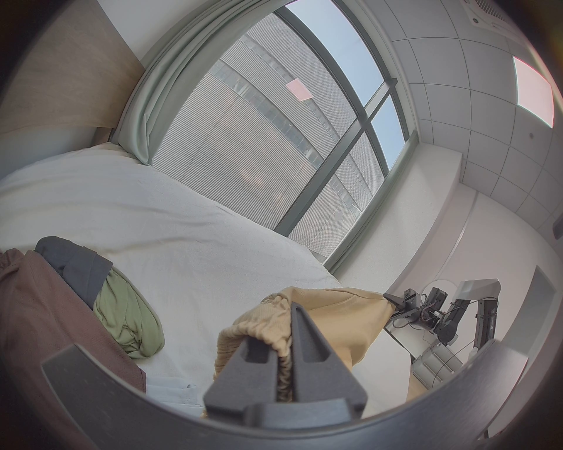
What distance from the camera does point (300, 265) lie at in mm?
1033

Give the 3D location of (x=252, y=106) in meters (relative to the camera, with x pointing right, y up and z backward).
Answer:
(-0.207, 0.878, -0.935)

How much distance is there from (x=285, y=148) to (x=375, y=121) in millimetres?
1319

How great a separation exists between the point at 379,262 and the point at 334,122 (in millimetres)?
1791

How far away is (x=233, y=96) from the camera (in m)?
0.84

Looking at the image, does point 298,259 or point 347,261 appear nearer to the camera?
point 298,259

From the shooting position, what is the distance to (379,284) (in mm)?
1691

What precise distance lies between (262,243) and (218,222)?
0.959 ft

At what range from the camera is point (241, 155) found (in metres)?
1.09

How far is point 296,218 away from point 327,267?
0.98 metres

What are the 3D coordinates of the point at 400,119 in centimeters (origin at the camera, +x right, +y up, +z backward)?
(183.0, 162.2, -165.8)

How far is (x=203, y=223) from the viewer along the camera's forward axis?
2.097ft

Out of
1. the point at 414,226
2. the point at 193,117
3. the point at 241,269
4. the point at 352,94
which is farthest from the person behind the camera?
the point at 414,226

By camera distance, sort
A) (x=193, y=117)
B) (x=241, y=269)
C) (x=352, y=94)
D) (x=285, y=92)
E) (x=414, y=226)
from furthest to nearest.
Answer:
(x=414, y=226)
(x=352, y=94)
(x=285, y=92)
(x=193, y=117)
(x=241, y=269)

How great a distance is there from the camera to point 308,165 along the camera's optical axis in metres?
1.45

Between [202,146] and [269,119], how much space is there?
55.5 centimetres

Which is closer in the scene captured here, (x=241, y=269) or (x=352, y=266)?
(x=241, y=269)

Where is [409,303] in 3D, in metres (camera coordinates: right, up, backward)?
(0.354, -0.215, -0.311)

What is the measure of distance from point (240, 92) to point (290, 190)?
3.125 feet

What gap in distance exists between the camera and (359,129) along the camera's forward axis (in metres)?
1.36

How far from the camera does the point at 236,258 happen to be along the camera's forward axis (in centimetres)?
57.8

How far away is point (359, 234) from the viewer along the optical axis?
2001mm

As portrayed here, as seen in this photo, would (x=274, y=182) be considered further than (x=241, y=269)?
Yes
